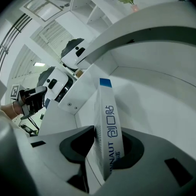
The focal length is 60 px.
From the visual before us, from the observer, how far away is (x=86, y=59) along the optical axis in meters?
0.192

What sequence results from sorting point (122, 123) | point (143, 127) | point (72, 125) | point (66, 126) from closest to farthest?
point (143, 127), point (122, 123), point (66, 126), point (72, 125)

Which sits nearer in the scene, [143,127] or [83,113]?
[143,127]

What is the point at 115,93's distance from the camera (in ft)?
0.534

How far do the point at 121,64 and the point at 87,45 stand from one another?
92.6 centimetres

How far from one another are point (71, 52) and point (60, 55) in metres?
0.220

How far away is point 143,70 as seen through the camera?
13.5 centimetres

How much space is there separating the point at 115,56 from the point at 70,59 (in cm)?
85.5

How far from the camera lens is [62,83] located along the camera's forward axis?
0.847 m

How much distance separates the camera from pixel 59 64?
1.146 m

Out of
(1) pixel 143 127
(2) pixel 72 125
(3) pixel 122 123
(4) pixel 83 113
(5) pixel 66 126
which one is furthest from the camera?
(4) pixel 83 113

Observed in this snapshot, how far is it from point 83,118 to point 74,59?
918 millimetres

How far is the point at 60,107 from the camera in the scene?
0.659ft

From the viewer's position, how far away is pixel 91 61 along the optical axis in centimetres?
19.2

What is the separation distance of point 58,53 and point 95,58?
4.623 meters

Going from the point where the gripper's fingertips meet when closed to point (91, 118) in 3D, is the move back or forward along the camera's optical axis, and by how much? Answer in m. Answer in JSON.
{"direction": "forward", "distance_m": 0.065}

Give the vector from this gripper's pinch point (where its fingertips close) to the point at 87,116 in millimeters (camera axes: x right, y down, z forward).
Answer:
(-37, 10, 81)

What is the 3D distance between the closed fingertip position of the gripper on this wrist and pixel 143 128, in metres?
0.085

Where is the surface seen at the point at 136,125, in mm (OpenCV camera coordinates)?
(72, 53, 89)

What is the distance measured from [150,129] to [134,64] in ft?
0.611

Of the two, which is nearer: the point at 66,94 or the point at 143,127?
the point at 143,127

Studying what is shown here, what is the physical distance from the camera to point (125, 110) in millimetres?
118

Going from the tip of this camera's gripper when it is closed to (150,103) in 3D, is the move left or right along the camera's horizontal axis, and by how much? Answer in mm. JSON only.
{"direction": "right", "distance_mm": 104}

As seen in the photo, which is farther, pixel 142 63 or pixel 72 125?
pixel 72 125

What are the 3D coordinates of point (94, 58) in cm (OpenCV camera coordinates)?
(-1.5, -14.4, 18.9)

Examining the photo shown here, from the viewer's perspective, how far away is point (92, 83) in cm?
21.5

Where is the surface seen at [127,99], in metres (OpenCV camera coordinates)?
(0.072, 0.003, 0.129)
